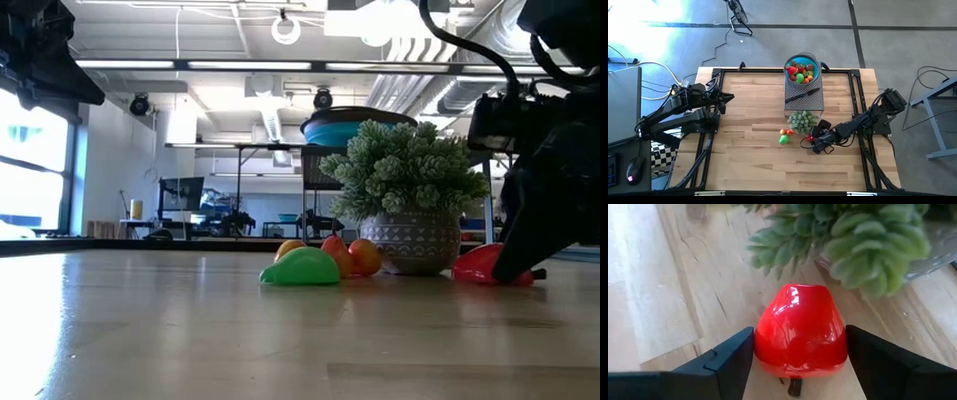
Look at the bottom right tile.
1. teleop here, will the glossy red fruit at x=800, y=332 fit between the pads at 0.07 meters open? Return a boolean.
true
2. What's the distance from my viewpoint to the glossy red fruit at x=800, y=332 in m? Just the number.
0.090
